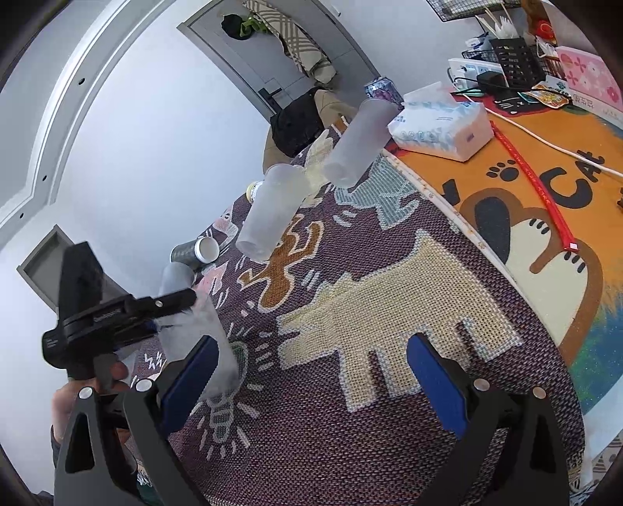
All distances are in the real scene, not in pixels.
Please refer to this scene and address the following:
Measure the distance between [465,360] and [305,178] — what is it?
360mm

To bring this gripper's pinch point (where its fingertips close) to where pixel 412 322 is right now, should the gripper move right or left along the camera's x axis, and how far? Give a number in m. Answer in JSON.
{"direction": "right", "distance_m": 0.071}

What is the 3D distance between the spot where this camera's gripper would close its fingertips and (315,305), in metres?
0.103

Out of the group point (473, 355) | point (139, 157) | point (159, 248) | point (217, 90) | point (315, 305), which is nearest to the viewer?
point (473, 355)

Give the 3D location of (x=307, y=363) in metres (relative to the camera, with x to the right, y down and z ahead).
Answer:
(-0.003, 0.083, 0.193)

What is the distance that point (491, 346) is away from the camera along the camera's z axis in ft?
0.350

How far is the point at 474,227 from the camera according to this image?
0.177m

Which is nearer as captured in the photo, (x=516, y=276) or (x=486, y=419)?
(x=486, y=419)

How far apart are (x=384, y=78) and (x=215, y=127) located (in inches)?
62.65

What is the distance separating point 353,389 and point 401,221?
169mm

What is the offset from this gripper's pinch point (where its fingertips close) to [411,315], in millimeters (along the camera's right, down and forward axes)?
(72, -1, 31)

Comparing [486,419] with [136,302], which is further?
[136,302]

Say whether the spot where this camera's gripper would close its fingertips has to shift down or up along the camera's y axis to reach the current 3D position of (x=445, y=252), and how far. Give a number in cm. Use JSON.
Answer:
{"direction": "up", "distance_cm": 4.7}

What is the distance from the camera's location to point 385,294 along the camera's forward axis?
18.7 centimetres

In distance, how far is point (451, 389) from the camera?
0.066 metres

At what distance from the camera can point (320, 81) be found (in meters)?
1.255

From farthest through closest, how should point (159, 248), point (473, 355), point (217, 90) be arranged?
point (159, 248) → point (217, 90) → point (473, 355)

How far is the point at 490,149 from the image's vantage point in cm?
21.7

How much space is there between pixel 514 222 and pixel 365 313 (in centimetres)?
15.8

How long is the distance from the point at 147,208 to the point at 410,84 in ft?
7.708

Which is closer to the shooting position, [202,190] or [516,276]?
[516,276]

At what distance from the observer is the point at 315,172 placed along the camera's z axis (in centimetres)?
48.0

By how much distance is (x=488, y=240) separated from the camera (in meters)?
0.160

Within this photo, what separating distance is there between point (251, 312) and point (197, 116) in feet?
5.983

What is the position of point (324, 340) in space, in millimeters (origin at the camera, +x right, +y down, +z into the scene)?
(11, 63, 196)

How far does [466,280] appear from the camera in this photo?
5.57 inches

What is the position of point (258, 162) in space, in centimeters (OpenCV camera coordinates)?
(-41.3, -81.6, 172.0)
